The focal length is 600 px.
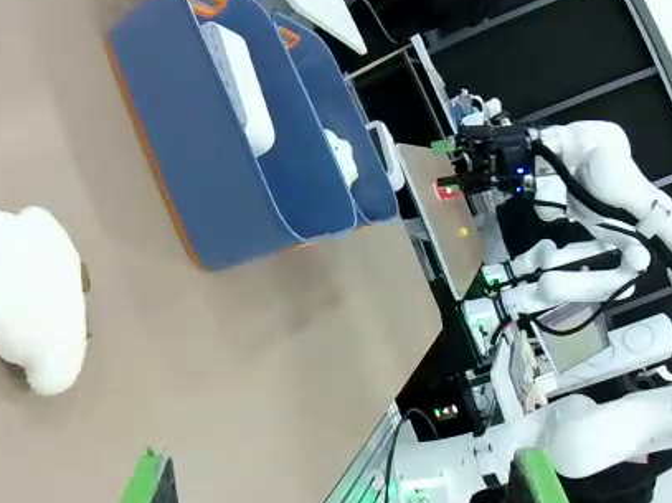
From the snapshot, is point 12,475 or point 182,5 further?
point 182,5

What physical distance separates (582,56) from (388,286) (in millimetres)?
3383

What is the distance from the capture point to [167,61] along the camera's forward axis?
480mm

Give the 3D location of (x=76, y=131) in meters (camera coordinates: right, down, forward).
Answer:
(-0.198, -0.096, 0.426)

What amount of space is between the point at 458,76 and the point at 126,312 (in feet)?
12.786

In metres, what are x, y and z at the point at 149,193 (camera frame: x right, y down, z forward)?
(-0.156, -0.050, 0.486)

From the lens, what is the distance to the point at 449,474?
3.280ft

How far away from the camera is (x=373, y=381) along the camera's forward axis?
0.768 meters

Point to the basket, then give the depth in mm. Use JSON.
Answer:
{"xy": [195, 144], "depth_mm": 481}

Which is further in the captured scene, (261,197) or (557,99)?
(557,99)

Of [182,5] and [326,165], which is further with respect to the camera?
[326,165]

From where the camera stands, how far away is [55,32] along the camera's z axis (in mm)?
441

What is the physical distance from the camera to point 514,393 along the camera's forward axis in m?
2.258

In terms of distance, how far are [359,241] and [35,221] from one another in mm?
653

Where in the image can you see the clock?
[240, 93]

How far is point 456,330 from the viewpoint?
2.009 metres

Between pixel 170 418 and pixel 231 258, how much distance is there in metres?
0.151

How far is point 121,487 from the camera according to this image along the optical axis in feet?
1.089

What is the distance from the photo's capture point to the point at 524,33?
3755mm
